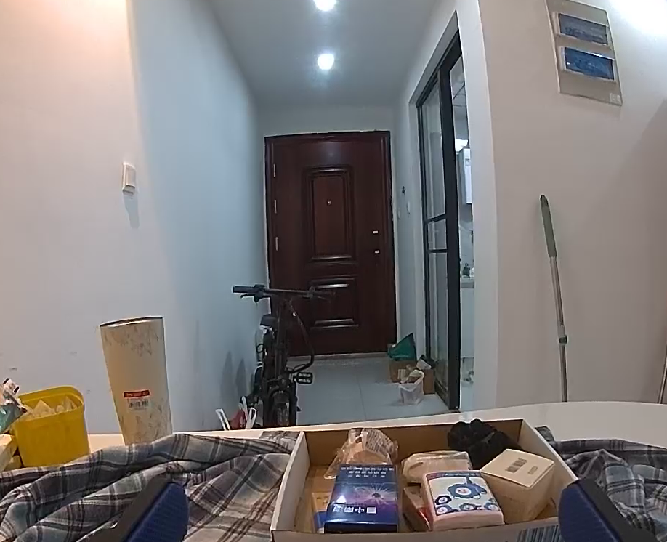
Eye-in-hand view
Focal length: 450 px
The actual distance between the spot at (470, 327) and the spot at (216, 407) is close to 162 centimetres.
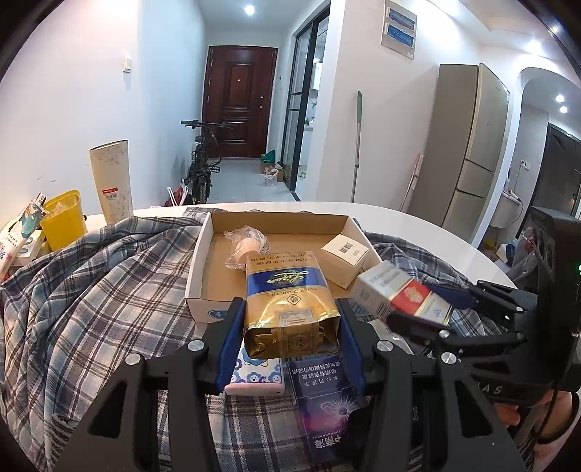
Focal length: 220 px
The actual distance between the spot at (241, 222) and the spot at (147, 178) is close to 145 centimetres.
